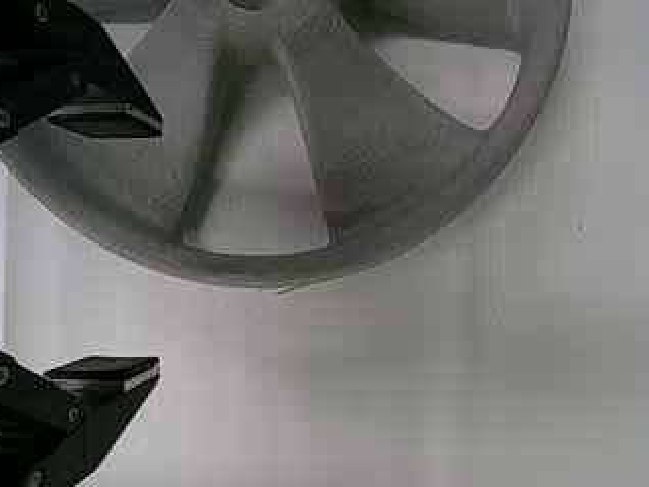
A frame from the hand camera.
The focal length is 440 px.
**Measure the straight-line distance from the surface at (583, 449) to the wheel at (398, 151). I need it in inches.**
8 in.

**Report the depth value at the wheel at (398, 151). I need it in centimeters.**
22 cm.

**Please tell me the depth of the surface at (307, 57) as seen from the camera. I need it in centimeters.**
21 cm.

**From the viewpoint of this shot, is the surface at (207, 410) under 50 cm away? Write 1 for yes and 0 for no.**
1

